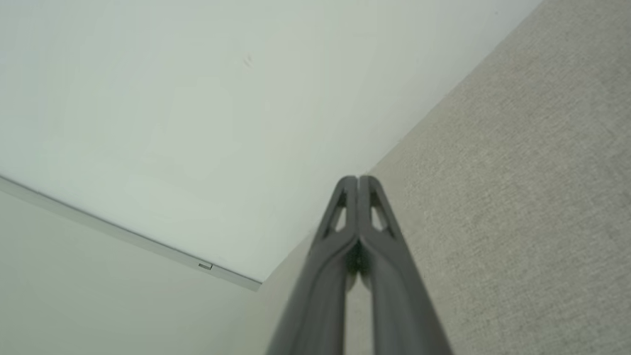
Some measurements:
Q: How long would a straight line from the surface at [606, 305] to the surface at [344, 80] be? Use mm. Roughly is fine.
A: 541
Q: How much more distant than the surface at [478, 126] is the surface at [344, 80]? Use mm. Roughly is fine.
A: 311
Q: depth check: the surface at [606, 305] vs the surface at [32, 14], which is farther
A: surface at [32, 14]
